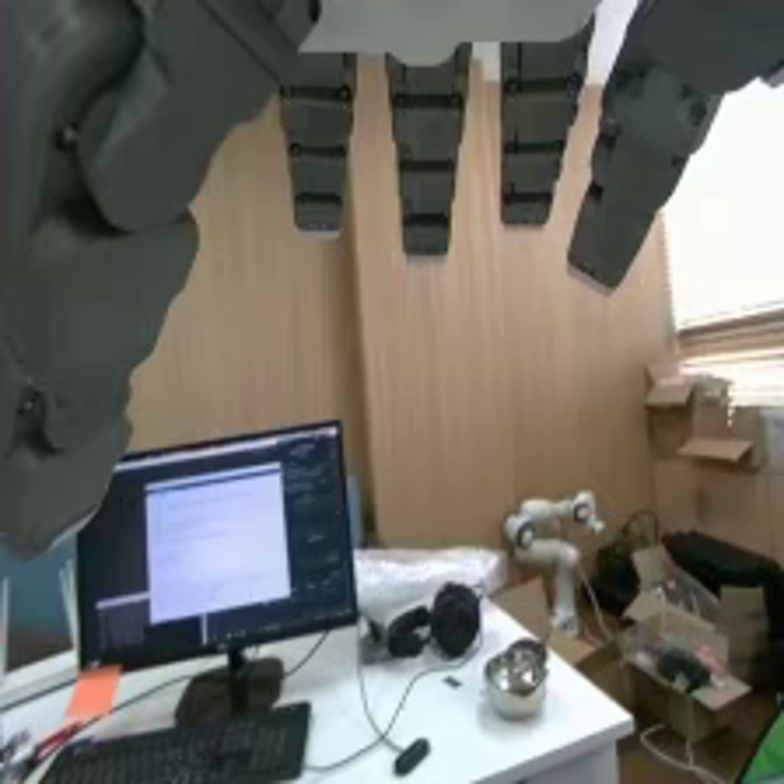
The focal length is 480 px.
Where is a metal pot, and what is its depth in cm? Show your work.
Position in the image: (516, 680)
Endpoints: (488, 679), (544, 679)
Size in the image = 544 - 488 = 56 px
Actual size: about 9.6 cm
Distance from the camera = focal length * actual size / size in the image = 480 * 9.6 / 56 = 82.3 cm
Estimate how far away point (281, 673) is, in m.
0.997
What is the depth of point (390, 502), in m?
2.616
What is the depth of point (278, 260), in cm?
266.0
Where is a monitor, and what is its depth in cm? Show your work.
Position in the image: (218, 547)
Endpoints: (77, 570), (353, 547)
Size in the image = sqrt((353 - 77)^2 + (570 - 547)^2) = 277 px
Actual size: about 54.0 cm
Distance from the camera = focal length * actual size / size in the image = 480 * 54.0 / 277 = 93.6 cm
